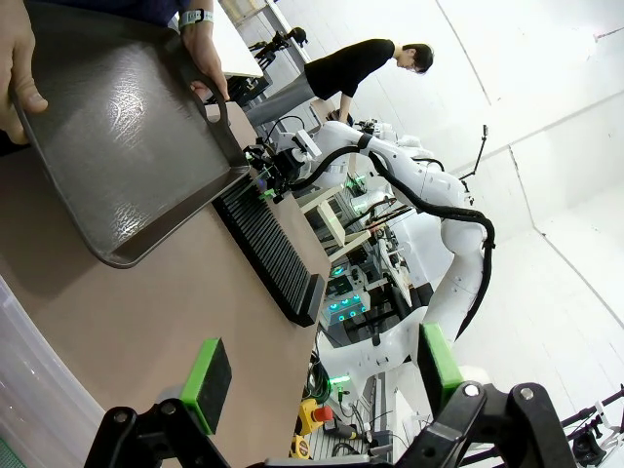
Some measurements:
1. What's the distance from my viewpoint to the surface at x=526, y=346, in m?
2.879 m
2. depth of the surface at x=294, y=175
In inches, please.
35.6 in
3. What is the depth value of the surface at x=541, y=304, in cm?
318.1 cm
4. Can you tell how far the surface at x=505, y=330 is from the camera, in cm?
322.3 cm
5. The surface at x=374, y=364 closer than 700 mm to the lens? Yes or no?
no
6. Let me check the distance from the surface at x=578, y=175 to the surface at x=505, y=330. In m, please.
2.606 m
